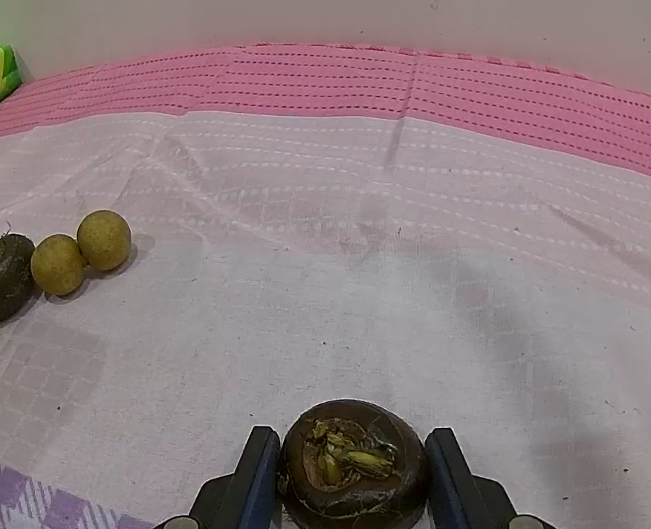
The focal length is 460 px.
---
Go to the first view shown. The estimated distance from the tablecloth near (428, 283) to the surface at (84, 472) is 13.6 cm.
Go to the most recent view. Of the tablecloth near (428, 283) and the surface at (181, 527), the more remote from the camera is the tablecloth near (428, 283).
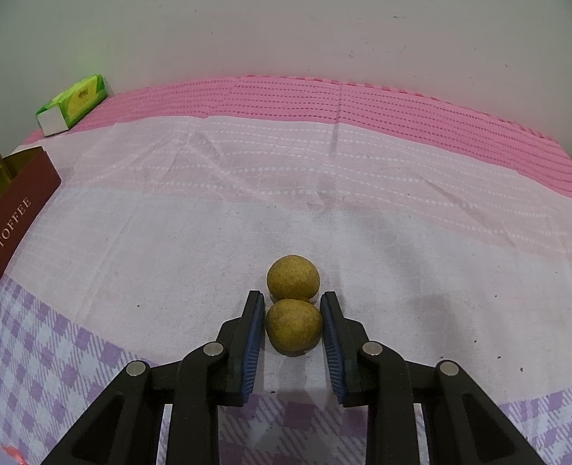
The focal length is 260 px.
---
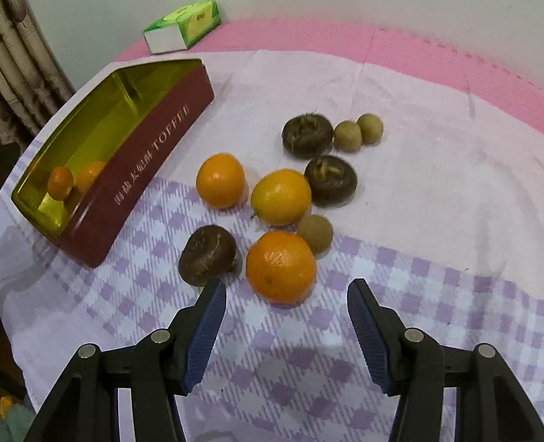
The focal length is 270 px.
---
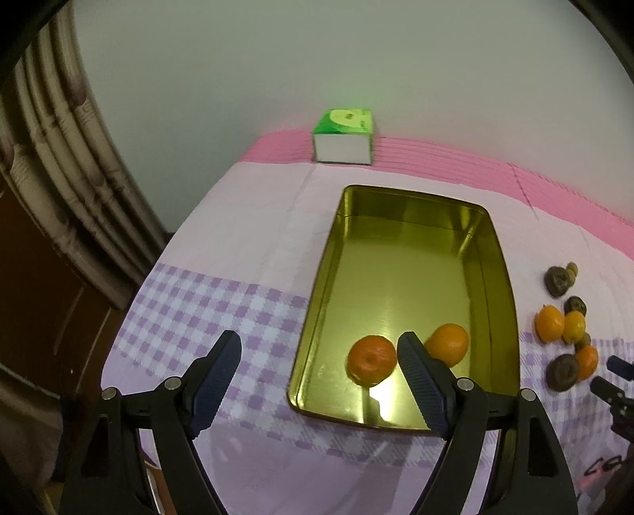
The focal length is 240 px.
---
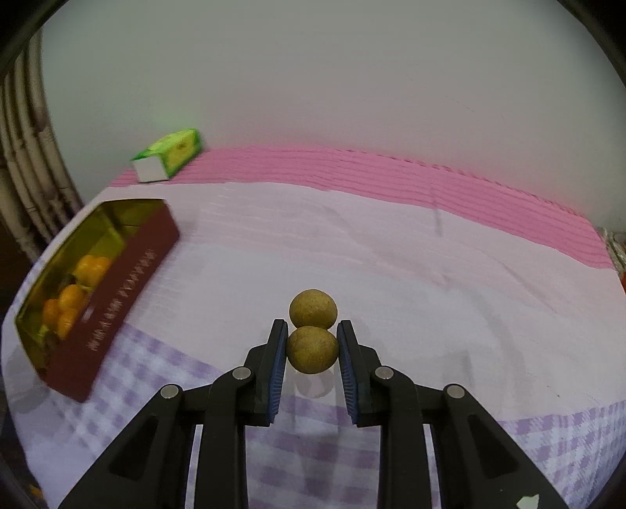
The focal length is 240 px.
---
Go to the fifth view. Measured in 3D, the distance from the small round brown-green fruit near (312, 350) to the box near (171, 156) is 46.1 cm.
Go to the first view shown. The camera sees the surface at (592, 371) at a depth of 13.3 cm.
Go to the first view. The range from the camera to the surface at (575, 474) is 10.8 cm.
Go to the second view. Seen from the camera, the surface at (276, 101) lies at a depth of 28.6 cm.
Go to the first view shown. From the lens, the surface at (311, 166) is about 23.0 cm away.
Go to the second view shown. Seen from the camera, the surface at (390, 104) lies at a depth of 28.5 cm.
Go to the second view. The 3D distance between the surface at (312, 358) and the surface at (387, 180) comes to 14.4 cm.
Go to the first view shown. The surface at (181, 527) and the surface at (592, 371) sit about 13.4 cm from each other.
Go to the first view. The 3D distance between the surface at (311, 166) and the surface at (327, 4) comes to 22.4 cm.
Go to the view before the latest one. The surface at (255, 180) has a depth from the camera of 37.8 cm.
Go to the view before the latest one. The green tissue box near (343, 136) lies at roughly 34.3 cm from the camera.
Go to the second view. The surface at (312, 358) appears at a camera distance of 10.9 cm.
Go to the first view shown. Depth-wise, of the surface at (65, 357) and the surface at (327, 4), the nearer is the surface at (65, 357).
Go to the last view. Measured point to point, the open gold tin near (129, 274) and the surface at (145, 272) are 2.3 cm apart.
